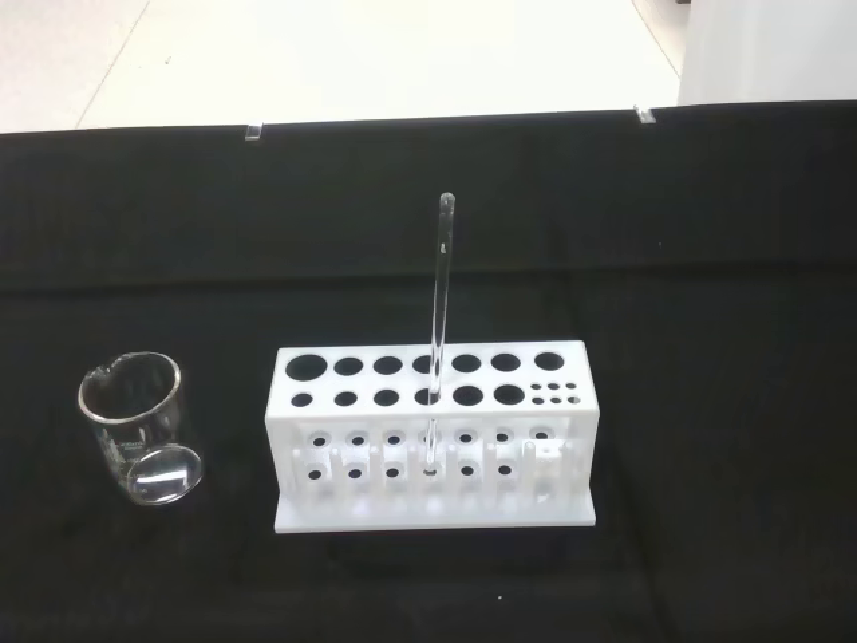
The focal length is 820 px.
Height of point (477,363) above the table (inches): 3
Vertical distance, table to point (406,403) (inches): 3
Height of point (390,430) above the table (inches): 3
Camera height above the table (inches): 20
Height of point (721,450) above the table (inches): 0
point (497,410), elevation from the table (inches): 4
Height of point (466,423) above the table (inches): 3
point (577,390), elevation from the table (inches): 4
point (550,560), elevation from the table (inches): 0
